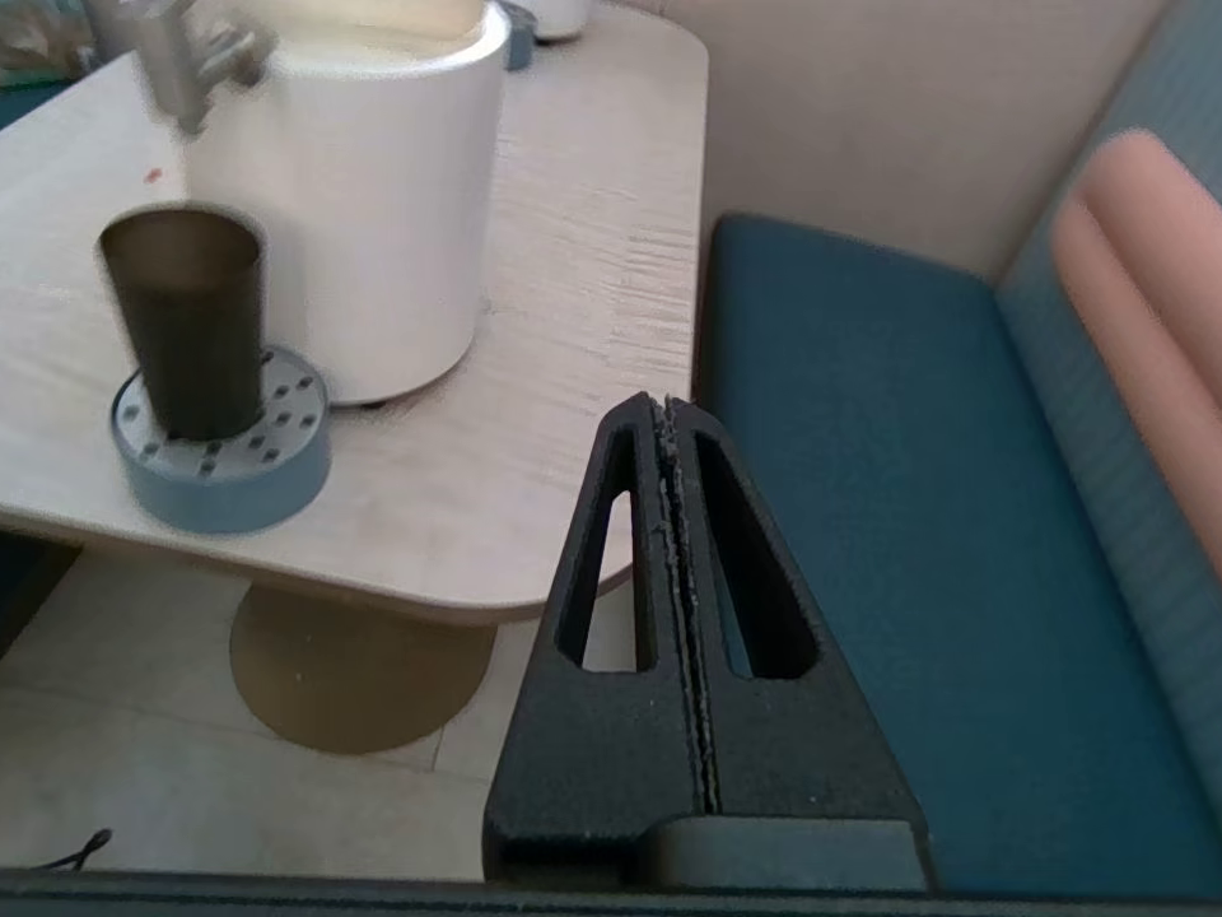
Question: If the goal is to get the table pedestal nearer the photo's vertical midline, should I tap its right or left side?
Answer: left

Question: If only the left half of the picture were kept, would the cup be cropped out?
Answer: no

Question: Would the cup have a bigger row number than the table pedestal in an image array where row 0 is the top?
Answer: no

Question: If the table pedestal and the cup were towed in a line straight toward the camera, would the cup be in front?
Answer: yes

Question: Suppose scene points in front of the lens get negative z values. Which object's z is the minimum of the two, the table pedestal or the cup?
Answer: the table pedestal

